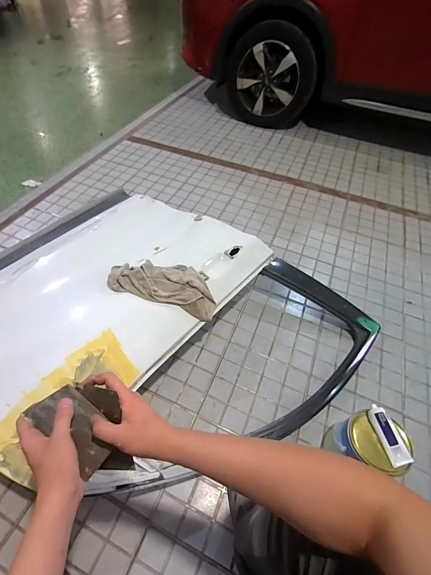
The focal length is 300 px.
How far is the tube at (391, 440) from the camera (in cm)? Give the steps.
Edges: (374, 404), (405, 466)
Real size ~ 18.5 cm
Size in the image = sqrt((405 - 374)**2 + (466 - 404)**2) = 69 px
Depth = focal length * real size / size in the image = 300 * 18.5 / 69 = 80.4 cm
